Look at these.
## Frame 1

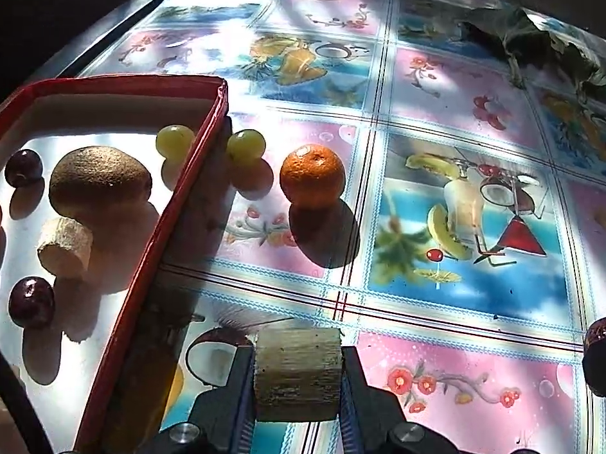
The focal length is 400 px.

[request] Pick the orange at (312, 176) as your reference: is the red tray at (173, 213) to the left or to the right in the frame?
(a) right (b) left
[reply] (b) left
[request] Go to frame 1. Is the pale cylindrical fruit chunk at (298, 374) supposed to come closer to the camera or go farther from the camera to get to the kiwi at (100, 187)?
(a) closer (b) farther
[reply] (b) farther
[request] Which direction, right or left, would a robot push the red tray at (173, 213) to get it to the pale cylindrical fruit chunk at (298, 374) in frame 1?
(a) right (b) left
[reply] (a) right
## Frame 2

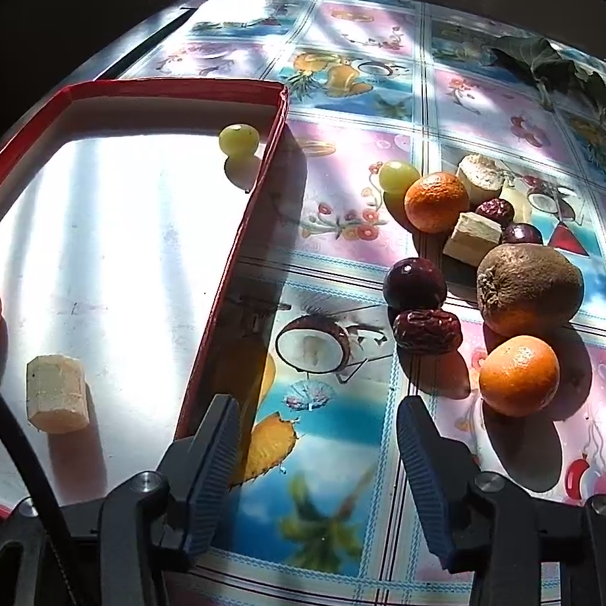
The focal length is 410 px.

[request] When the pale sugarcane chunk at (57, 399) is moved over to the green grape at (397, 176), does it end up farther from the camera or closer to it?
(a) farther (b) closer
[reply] (a) farther
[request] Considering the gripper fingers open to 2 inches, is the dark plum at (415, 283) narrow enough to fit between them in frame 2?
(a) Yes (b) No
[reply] (a) Yes
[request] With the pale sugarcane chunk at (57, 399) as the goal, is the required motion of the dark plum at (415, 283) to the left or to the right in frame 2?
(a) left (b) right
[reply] (a) left
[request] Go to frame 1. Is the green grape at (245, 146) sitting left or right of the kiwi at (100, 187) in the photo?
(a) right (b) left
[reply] (a) right
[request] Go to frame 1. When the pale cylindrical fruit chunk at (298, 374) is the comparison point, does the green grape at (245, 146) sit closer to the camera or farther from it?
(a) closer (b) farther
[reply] (b) farther
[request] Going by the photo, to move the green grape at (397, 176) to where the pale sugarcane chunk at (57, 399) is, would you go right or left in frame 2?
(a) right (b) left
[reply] (b) left
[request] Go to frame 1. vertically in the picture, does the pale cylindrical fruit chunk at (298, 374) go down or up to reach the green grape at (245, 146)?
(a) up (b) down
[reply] (a) up
